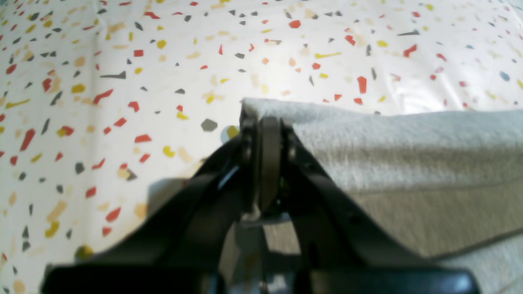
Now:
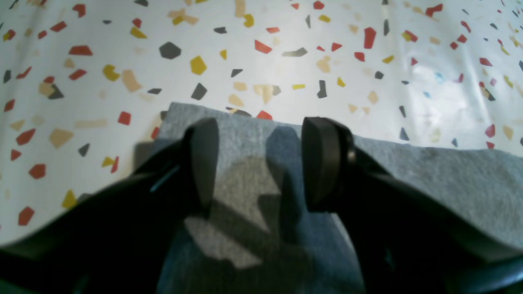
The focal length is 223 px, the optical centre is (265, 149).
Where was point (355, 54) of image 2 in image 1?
[354, 99]
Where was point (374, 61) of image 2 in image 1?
[371, 103]
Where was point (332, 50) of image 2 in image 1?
[335, 100]
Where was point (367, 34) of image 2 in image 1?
[360, 82]
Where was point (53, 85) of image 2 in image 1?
[128, 169]
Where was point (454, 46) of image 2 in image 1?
[433, 78]
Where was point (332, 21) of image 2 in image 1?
[330, 76]
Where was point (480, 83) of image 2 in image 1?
[463, 104]
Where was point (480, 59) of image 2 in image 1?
[459, 83]
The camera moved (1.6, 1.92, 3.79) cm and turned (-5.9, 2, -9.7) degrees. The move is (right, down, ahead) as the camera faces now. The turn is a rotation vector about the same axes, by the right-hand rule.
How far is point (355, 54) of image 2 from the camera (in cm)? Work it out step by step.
In image 1: (354, 99)
Lens distortion: small
With the camera's turn undone = (354, 99) rotated by (5.9, -2, 9.7) degrees = (356, 91)
Parallax in y = 91 - 54 = 37 px
Pixels from centre = 91 - 149 = -58 px
Depth = (focal length · move down - pixels from centre · move ahead) / parallax = (223 · 1.92 - (-58) · 3.79) / 37 = (428.16 - (-219.82)) / 37 = 647.98 / 37 = 17.5 cm
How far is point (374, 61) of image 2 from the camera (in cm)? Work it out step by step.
In image 1: (371, 103)
Lens distortion: small
With the camera's turn undone = (371, 103) rotated by (5.9, -2, 9.7) degrees = (372, 98)
Parallax in y = 98 - 61 = 37 px
Pixels from centre = 98 - 149 = -51 px
Depth = (focal length · move down - pixels from centre · move ahead) / parallax = (223 · 1.92 - (-51) · 3.79) / 37 = (428.16 - (-193.29)) / 37 = 621.45 / 37 = 16.8 cm
